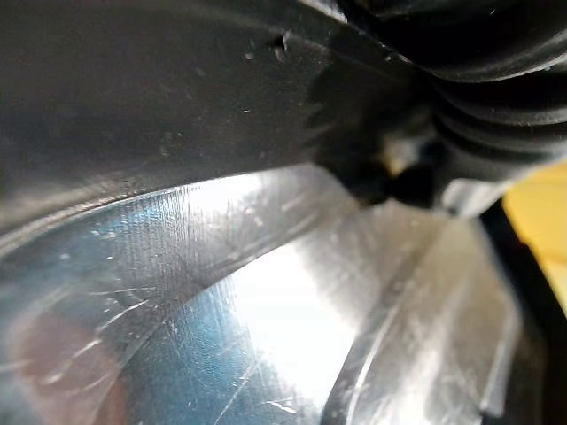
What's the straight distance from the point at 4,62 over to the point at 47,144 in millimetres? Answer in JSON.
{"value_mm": 32}

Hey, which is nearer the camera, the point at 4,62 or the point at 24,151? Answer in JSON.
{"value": "point at 4,62"}

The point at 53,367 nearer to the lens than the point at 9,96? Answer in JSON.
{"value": false}

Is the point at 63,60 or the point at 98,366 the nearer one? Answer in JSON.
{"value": "point at 63,60"}

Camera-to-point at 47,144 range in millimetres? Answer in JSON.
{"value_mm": 101}

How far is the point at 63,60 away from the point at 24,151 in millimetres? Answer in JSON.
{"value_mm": 38}

